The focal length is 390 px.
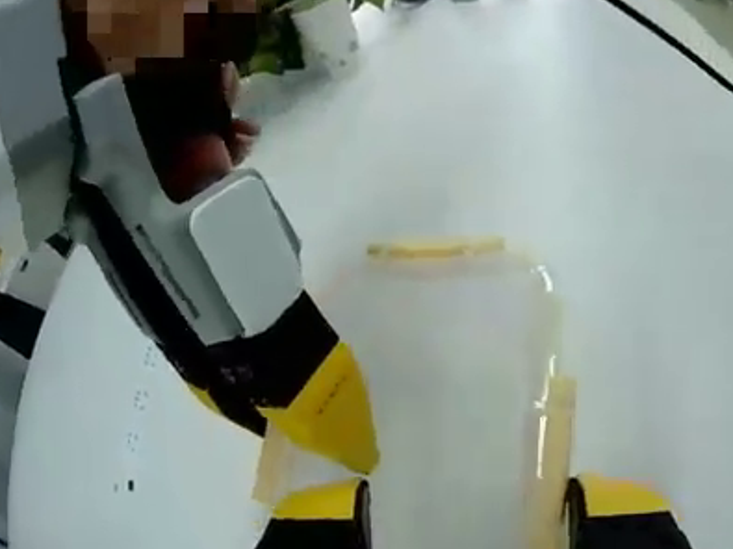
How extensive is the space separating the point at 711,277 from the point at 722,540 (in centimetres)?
15.3

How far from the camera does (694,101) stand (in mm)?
235

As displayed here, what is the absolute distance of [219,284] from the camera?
2.98 inches

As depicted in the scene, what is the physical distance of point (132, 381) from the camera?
0.355 metres

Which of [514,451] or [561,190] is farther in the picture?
[561,190]

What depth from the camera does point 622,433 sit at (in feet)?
0.496

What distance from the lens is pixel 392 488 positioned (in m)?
0.191

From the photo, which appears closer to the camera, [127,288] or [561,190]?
[127,288]

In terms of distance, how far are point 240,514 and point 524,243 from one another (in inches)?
10.40

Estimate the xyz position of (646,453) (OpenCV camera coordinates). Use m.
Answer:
(0.131, 0.087, 0.140)

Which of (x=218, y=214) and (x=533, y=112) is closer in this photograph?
(x=218, y=214)

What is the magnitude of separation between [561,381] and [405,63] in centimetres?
42.7

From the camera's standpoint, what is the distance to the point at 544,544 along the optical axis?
0.140 metres

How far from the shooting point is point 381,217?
0.304 m

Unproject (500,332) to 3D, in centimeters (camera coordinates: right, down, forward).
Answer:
(7.5, 3.3, 21.2)

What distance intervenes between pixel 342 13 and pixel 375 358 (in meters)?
0.446

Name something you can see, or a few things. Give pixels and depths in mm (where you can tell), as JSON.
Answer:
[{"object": "clear plastic container", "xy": [451, 466]}, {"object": "white table", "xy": [678, 262], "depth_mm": 180}, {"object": "yellow latch", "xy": [433, 249], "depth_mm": 264}]

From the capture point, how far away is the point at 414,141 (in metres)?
0.342
